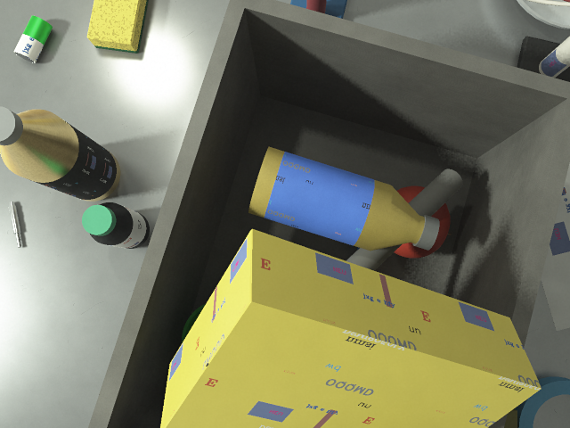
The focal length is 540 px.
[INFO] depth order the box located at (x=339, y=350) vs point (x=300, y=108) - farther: Point (x=300, y=108)
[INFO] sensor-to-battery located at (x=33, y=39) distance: 0.658 metres
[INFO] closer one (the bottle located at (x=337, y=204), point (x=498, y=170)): The bottle located at (x=337, y=204)
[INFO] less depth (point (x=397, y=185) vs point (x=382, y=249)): Point (x=382, y=249)
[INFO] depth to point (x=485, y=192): 0.579 metres
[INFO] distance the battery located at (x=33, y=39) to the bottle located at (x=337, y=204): 0.448 metres
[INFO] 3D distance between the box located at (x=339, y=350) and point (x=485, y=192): 0.331 metres
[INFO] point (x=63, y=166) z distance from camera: 0.515 metres
